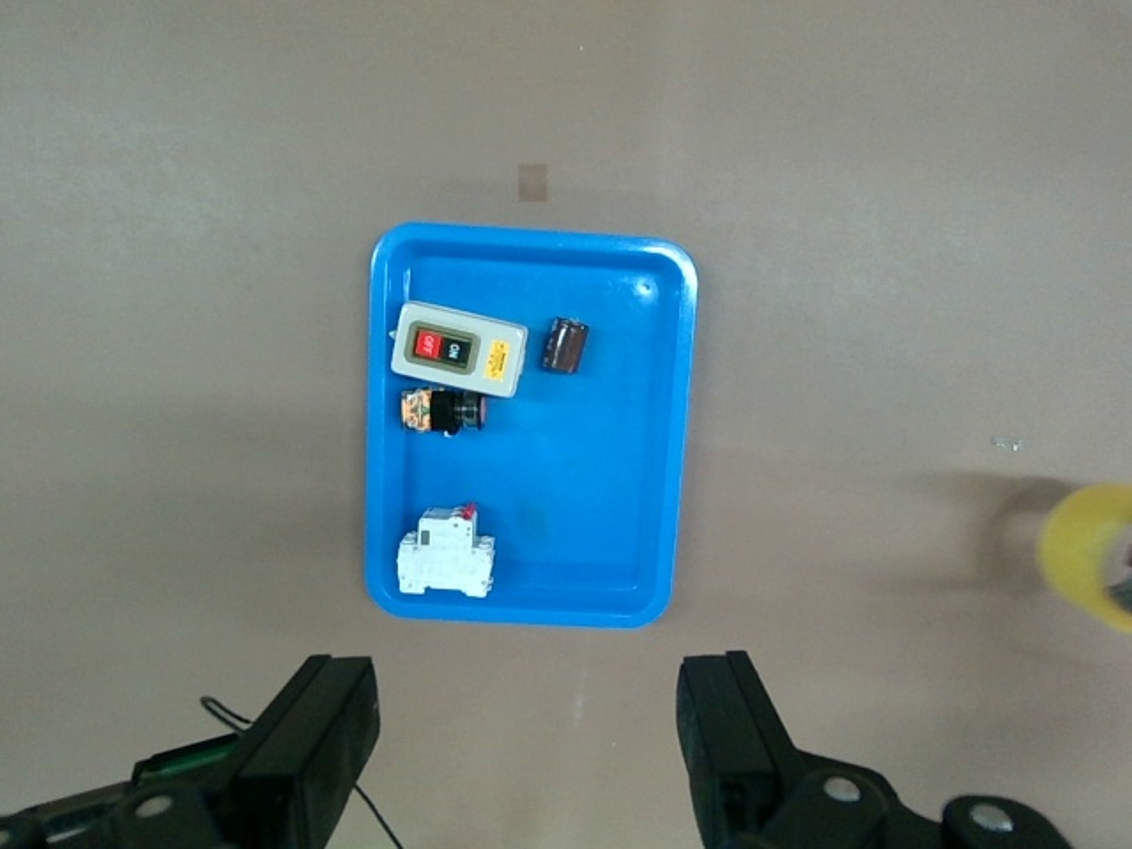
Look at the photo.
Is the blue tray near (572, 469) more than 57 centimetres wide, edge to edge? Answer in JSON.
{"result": false}

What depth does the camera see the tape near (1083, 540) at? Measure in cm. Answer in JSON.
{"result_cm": 56.1}

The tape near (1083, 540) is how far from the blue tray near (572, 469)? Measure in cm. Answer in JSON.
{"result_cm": 42.8}

